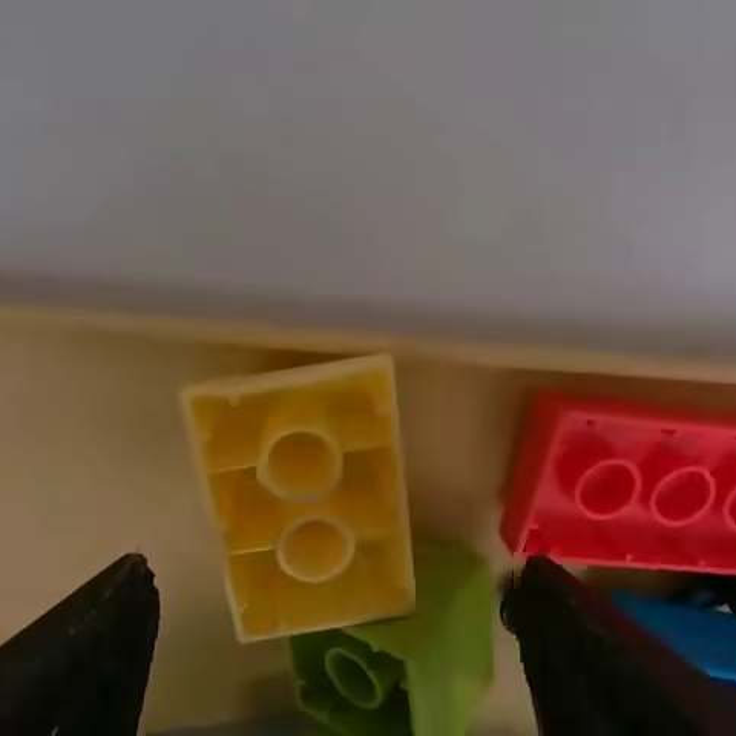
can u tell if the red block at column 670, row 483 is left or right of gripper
right

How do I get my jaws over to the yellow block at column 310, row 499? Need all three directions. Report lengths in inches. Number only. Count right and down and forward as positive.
[-0.1, -0.5, +0.3]

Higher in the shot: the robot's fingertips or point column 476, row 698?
the robot's fingertips

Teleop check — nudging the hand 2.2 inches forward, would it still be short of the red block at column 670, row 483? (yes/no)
no

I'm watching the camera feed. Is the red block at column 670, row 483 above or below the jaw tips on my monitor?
above

